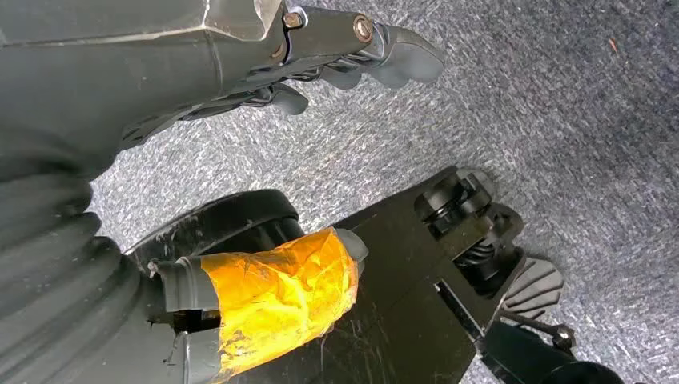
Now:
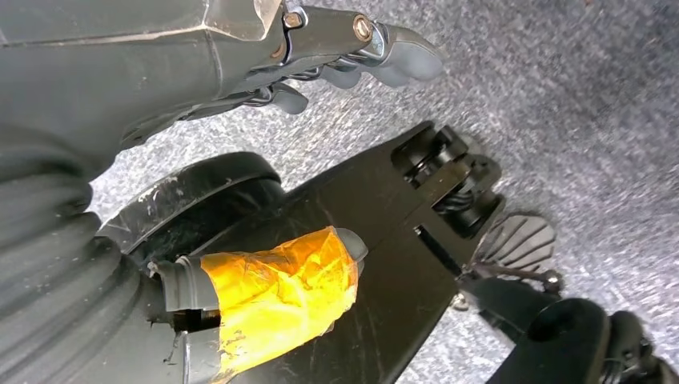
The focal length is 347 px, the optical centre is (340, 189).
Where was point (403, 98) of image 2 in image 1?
[419, 127]
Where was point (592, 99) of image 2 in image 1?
[611, 148]
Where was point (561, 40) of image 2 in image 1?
[584, 86]
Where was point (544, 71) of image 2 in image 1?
[564, 115]
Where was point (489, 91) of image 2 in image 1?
[507, 129]
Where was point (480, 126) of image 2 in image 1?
[494, 163]
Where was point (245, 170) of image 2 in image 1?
[266, 209]
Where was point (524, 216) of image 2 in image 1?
[532, 258]
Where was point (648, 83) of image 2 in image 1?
[669, 138]
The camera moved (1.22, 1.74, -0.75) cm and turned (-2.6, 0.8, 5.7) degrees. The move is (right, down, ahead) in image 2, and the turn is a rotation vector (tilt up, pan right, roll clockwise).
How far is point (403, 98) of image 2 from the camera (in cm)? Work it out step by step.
In image 1: (419, 127)
Lens distortion: small
Corrected for the turn = (419, 127) rotated by (2.6, -0.8, -5.7) degrees = (407, 103)
Parallax in y = 103 - 98 = 5 px, too small to triangulate
Depth by eye ~ 94.5 cm
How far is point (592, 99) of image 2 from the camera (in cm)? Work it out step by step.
In image 1: (611, 148)
Lens distortion: small
Corrected for the turn = (611, 148) rotated by (2.6, -0.8, -5.7) degrees = (599, 106)
Parallax in x = 599 - 592 = 7 px, too small to triangulate
Depth by eye ~ 78.7 cm
